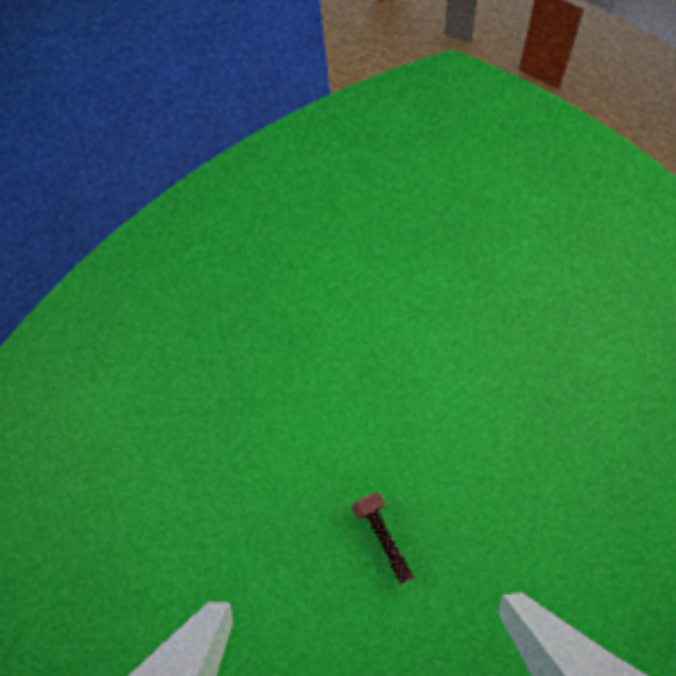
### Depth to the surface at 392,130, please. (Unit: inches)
12.2

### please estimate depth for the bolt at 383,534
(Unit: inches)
6.4

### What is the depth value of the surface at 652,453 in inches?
6.9

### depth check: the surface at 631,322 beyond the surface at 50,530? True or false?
true

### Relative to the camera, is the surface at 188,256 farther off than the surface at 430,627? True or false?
true

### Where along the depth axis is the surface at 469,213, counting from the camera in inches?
10.2

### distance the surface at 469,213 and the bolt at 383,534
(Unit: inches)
8.0

